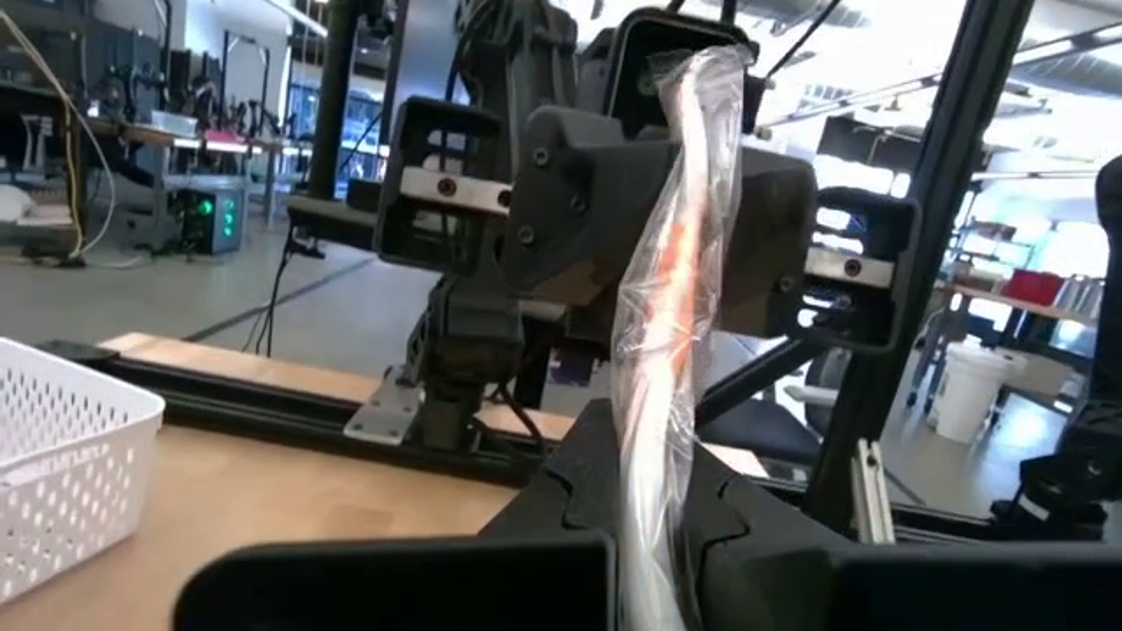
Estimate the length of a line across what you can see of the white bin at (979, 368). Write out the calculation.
Real size ≈ 60.7 cm
Opposite edges: (964, 441), (987, 350)
Apparent size = √((987 - 964)² + (441 - 350)²) = 94 px
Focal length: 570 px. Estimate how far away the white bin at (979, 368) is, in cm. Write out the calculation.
Distance = focal length × real size / apparent size = 570 × 60.7 / 94 = 368.1 cm
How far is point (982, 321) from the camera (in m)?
3.89
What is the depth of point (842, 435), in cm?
50.3
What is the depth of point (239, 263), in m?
4.09
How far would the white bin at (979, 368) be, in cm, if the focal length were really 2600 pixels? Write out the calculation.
Distance = focal length × real size / apparent size = 2600 × 60.7 / 94 = 1678.9 cm
